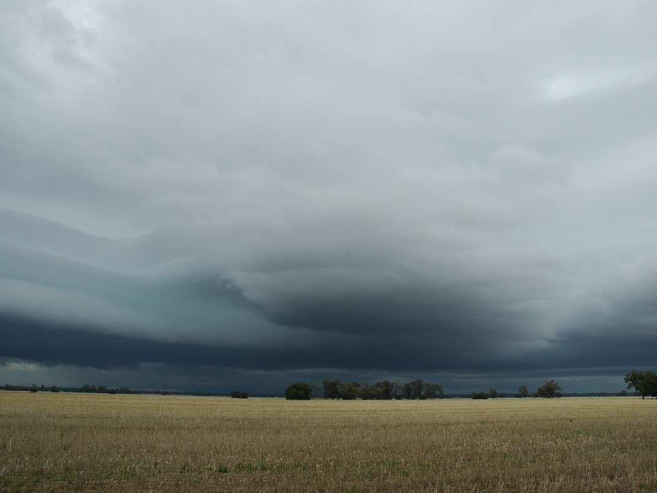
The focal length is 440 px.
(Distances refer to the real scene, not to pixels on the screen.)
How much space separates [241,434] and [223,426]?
5.66m

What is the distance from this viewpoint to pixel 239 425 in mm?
29878

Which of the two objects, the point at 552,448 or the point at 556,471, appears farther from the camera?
the point at 552,448

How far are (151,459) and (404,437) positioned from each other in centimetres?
1275

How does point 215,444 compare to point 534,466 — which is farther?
point 215,444

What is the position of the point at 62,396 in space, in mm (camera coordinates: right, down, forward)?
(-47354, 26794, 78407)

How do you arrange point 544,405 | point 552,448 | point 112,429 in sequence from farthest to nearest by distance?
point 544,405
point 112,429
point 552,448

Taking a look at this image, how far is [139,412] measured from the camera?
40.5m

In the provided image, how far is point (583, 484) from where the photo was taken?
1263 centimetres

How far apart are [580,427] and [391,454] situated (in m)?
17.3

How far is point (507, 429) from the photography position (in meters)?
26.9

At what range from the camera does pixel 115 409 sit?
140ft

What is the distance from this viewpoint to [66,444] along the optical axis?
63.3ft

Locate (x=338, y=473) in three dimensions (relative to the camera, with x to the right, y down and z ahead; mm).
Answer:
(323, 7247, 14063)

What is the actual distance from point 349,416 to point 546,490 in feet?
94.3

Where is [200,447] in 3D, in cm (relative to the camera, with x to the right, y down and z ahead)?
(-541, 854, 1871)

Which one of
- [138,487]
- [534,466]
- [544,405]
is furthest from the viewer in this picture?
[544,405]

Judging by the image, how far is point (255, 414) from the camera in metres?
41.3

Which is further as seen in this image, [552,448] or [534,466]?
[552,448]

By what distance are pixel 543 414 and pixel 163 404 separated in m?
45.7

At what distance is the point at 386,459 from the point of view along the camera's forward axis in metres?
16.5

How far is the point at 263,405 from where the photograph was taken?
6498 cm

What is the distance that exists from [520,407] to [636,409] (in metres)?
13.5
